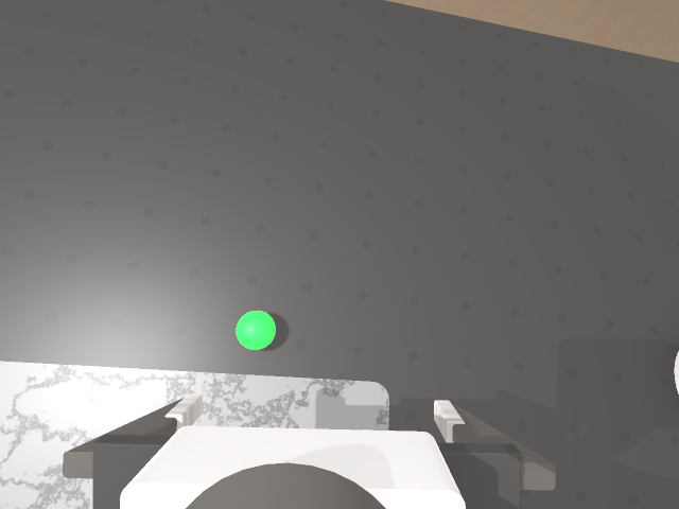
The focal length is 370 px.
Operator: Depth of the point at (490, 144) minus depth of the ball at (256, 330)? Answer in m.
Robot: 0.112 m
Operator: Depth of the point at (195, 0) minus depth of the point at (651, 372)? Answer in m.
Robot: 0.051 m
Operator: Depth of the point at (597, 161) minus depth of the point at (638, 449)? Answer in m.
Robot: 0.084 m
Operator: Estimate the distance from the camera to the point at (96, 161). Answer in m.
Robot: 0.301 m
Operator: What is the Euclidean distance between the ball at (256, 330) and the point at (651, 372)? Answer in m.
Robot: 0.335 m
